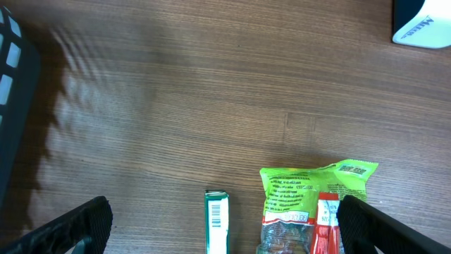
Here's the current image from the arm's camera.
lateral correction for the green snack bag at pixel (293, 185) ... right
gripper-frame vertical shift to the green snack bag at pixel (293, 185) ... 8.8 centimeters down
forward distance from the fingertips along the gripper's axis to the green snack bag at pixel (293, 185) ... 11.8 centimeters
